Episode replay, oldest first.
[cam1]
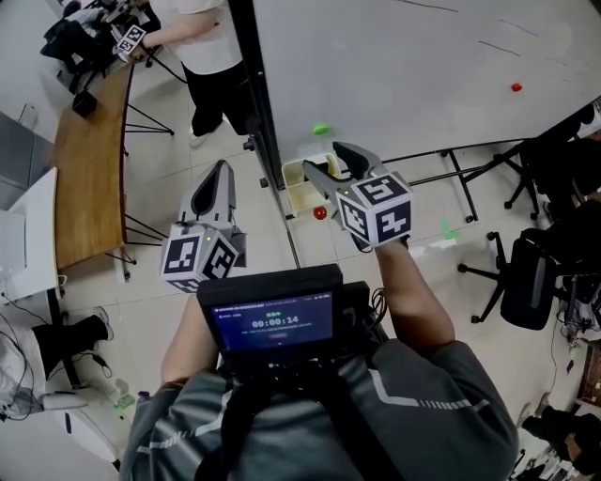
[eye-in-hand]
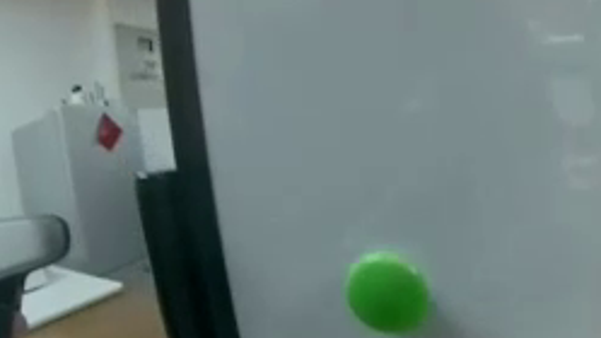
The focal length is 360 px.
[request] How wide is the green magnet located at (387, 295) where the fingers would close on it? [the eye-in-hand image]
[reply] 3.5 cm
